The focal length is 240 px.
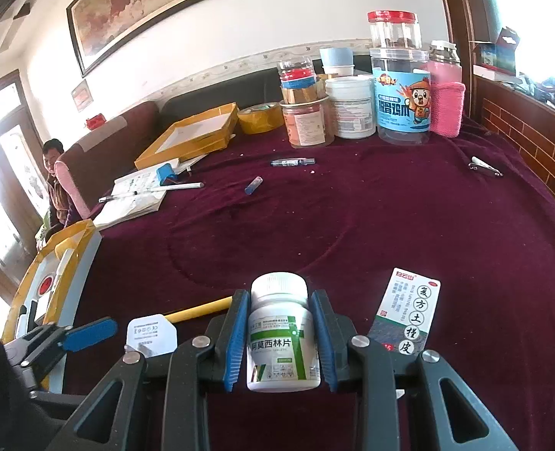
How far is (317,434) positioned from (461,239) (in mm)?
209

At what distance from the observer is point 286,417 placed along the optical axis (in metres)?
0.112

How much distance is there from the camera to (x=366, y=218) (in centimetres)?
23.1

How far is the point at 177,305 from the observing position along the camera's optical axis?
0.200 meters

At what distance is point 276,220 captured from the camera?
0.852 ft

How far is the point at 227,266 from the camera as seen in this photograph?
0.225m

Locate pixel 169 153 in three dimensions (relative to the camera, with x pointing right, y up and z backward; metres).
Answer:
(-0.237, 0.160, -0.465)

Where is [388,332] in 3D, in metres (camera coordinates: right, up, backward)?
(0.062, -0.059, -0.111)

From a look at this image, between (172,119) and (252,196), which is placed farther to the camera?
(172,119)

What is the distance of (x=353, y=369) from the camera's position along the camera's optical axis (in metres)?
0.065

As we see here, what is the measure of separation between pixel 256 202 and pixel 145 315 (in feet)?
0.613

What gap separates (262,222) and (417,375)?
22.2 cm

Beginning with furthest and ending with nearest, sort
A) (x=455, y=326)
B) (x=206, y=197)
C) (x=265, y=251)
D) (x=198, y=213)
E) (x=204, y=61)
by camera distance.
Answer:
(x=204, y=61) > (x=206, y=197) > (x=198, y=213) > (x=265, y=251) > (x=455, y=326)

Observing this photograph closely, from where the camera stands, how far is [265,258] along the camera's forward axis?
22.2 centimetres

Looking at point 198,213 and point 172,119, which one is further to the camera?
point 172,119

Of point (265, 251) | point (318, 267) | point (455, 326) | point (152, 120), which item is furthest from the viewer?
point (152, 120)

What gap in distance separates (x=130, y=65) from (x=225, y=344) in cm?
230.0

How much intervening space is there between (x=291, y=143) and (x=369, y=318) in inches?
13.05

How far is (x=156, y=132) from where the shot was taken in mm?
1582

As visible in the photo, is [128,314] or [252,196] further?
[252,196]

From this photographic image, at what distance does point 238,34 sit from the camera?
123.6 cm

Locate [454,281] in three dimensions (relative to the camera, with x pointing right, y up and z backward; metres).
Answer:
(0.147, -0.045, -0.151)

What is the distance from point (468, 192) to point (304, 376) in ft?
0.938
